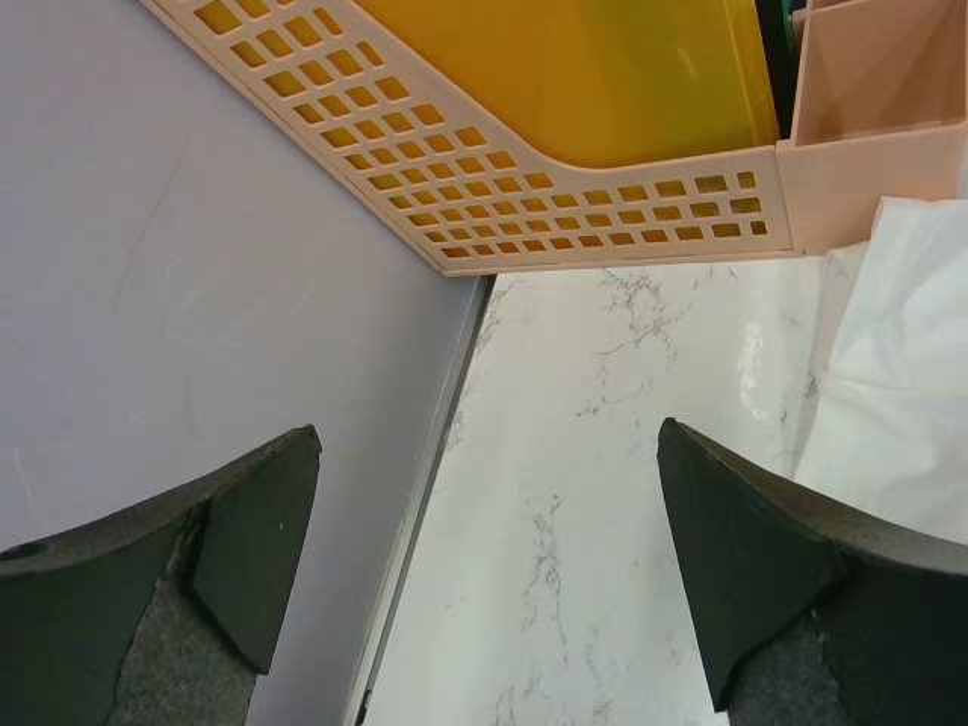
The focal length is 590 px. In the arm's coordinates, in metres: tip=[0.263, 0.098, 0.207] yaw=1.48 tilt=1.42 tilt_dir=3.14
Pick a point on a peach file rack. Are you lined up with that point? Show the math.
Peach file rack: at (456, 182)
Where the gripper would land if lowered vertically: (684, 567)
Offset right in the image: about -0.072 m
Offset up in the image: about 0.209 m
Image right, in the arm's axes = (cos(yaw), sin(yaw)) = (cos(1.48), sin(1.48)) = (0.091, 0.996)
Image up, in the arm's axes = (-sin(yaw), cos(yaw)) = (-0.996, 0.091)
Move = offset right * image right + offset up * image up = -0.072 * (0.091, 0.996) + 0.209 * (-0.996, 0.091) = (-0.215, -0.053) m
Target = tip + move = (0.263, 0.098) + (-0.215, -0.053) = (0.048, 0.045) m
Distance to move = sqrt((-0.215)^2 + (-0.053)^2) = 0.221 m
Lined up (within 0.02 m)? 0.221 >= 0.02, so no
